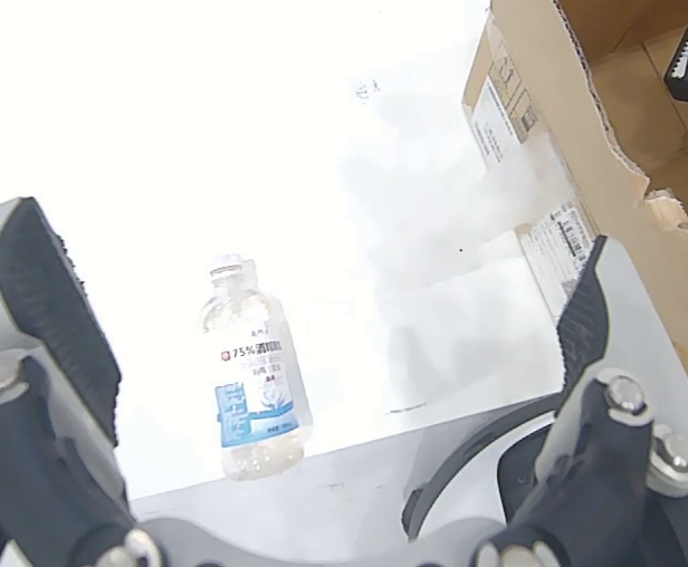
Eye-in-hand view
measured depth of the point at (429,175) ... 18.0 in
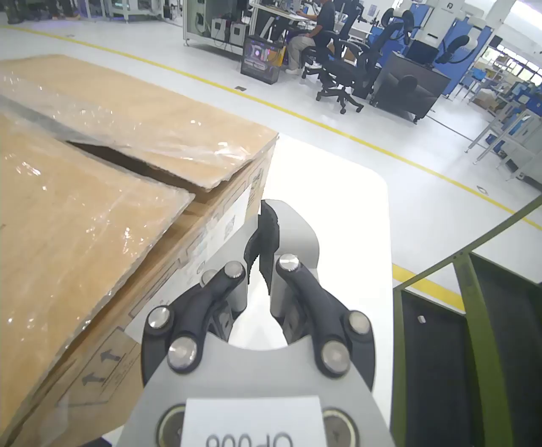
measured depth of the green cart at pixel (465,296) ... 22.7 in
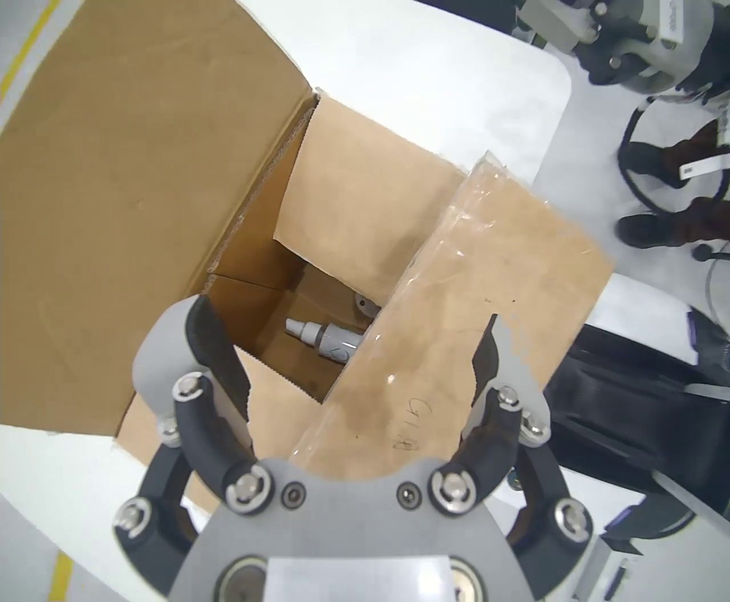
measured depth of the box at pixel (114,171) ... 5.8 in
